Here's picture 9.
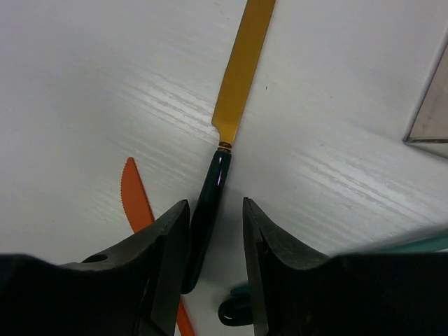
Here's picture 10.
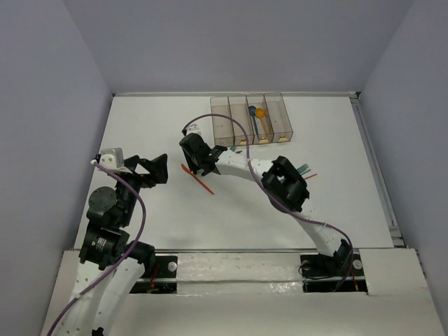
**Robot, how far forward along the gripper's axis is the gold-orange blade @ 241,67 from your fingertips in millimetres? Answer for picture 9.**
About 54 mm.

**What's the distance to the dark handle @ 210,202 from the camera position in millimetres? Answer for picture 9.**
About 147 mm.

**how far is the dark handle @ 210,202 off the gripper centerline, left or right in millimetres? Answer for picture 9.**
3 mm left.

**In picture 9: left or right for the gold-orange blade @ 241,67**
Right.

